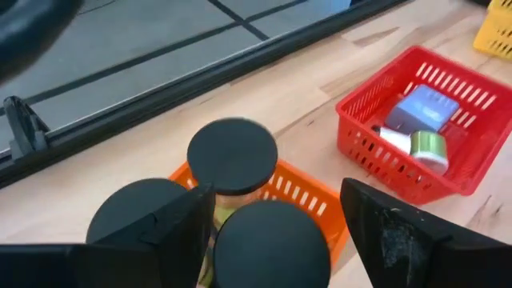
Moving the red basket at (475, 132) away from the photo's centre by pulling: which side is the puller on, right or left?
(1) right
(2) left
(1)
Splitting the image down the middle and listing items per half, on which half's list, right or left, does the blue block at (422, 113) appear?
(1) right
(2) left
(1)
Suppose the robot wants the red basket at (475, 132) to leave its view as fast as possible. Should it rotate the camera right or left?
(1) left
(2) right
(1)
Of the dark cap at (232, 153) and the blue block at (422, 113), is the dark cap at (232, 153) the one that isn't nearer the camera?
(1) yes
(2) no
(2)
